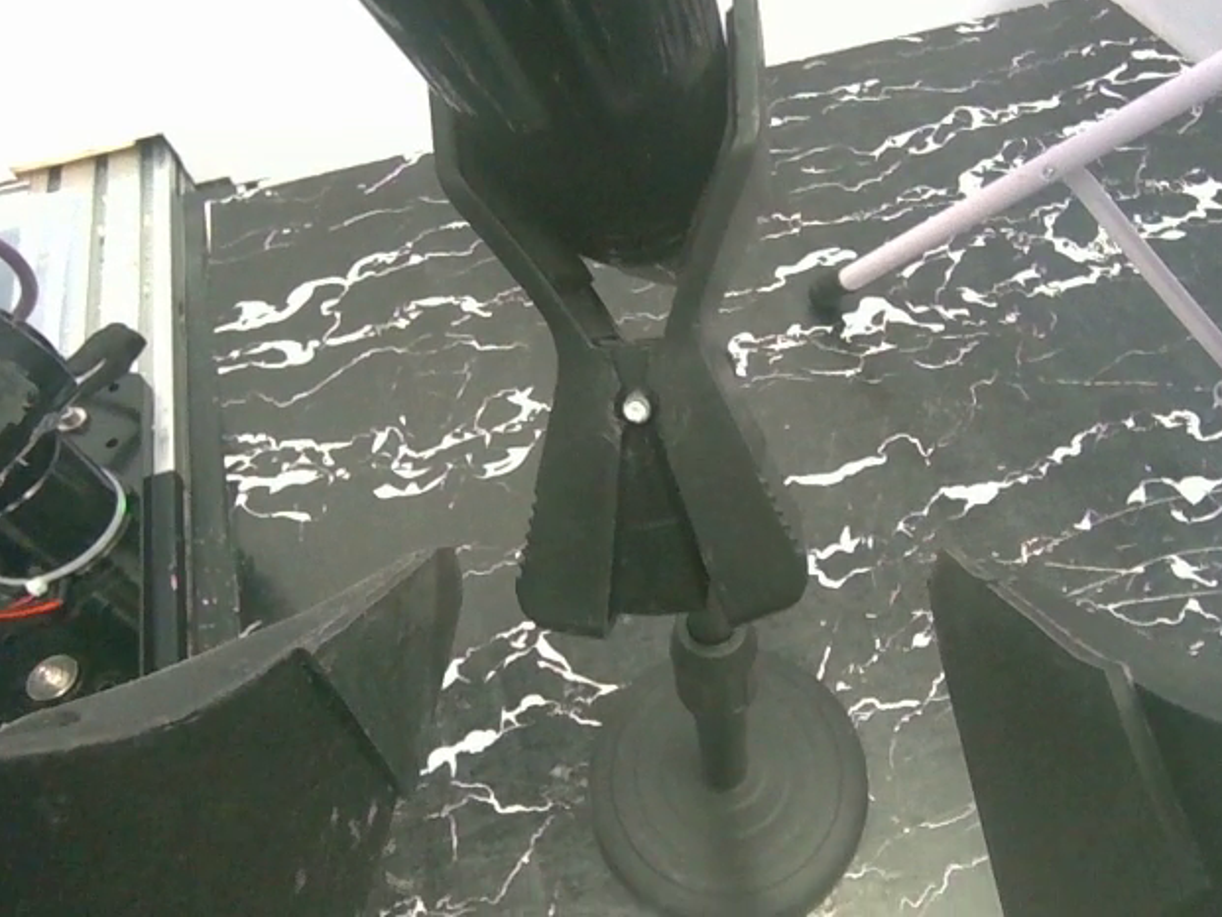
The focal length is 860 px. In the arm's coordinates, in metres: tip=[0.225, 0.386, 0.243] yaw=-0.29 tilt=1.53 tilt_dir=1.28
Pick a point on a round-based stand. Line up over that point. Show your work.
Round-based stand: pixel (742, 853)
Going straight down, the gripper lands at: (695, 562)
Gap right in the image ~ 0.016 m
Gap up in the image ~ 0.002 m
Image right, in the arm's axes = (cos(yaw), sin(yaw)) = (cos(-0.29), sin(-0.29)) = (0.958, -0.286)
Image up, in the arm's axes = (-sin(yaw), cos(yaw)) = (0.286, 0.958)
Move = gap right * image right + gap up * image up = 0.016 * (0.958, -0.286) + 0.002 * (0.286, 0.958) = (0.016, -0.003) m
Target = tip + move = (0.225, 0.386) + (0.016, -0.003) = (0.241, 0.383) m
Length of the move = sqrt(0.016**2 + (-0.003)**2) = 0.016 m
Lined up to begin with (within 0.02 m)? 0.016 < 0.02, so yes
